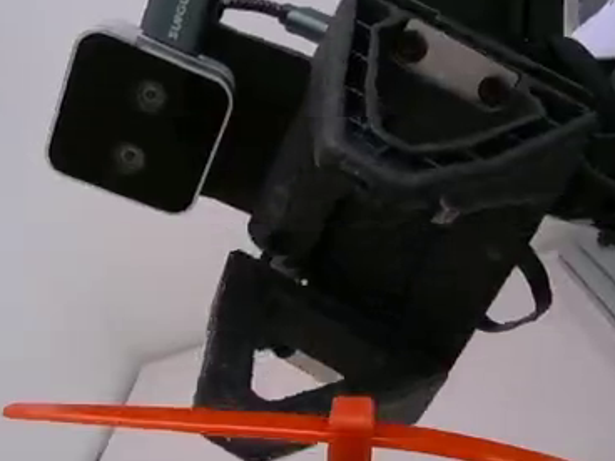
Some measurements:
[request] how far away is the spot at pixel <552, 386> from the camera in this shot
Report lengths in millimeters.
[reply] 683 mm
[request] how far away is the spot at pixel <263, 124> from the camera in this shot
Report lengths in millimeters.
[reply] 200 mm
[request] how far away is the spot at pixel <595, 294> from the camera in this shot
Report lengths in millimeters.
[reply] 787 mm
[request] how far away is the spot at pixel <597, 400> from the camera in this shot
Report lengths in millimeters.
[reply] 639 mm
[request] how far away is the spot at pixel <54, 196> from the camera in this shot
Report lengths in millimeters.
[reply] 996 mm
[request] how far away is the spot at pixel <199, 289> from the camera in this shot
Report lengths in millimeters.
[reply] 1045 mm
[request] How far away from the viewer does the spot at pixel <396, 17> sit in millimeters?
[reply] 148 mm
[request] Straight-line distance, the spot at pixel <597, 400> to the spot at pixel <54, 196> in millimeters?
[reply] 791 mm
